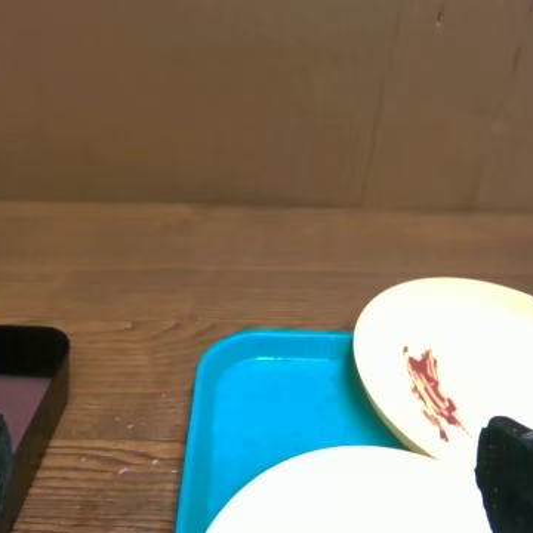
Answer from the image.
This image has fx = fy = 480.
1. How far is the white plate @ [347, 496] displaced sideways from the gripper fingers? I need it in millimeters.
right 56 millimeters
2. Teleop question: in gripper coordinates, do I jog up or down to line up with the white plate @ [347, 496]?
down
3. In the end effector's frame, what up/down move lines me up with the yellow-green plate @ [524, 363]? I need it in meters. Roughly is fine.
down 0.14 meters
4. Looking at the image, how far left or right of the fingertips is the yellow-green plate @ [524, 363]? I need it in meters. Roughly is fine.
right 0.20 meters
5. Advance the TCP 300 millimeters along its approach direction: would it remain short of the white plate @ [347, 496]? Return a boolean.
false
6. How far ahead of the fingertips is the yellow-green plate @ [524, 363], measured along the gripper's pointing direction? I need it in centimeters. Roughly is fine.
approx. 21 centimeters
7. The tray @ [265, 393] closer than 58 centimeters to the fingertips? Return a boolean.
true
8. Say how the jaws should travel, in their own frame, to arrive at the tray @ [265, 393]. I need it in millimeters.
right 14 millimeters, down 151 millimeters, forward 189 millimeters
